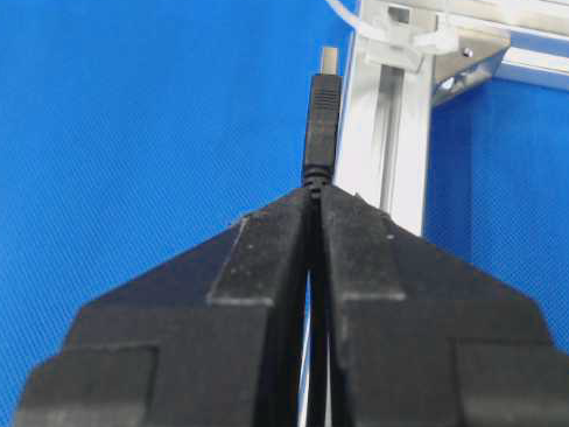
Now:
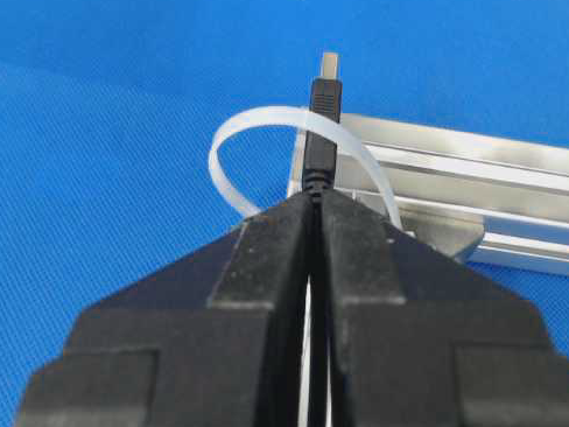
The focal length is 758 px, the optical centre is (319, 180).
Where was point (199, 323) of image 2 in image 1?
on the gripper
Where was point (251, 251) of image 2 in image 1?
on the gripper
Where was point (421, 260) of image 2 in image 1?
on the gripper
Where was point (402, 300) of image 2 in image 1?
on the gripper
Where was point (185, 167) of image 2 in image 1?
[275, 1]
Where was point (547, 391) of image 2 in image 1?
on the gripper
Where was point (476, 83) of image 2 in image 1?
out of view
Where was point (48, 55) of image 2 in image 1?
out of view
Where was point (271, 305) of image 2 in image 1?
on the gripper
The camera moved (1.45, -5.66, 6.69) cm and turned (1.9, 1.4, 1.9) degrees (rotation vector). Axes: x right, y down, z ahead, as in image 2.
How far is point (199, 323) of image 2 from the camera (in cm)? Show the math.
Same point in image 1: it moves with the camera, so can't triangulate
Depth by eye ≈ 8.9 cm
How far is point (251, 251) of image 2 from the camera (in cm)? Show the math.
Same point in image 1: it moves with the camera, so can't triangulate
Depth by eye ≈ 11.3 cm
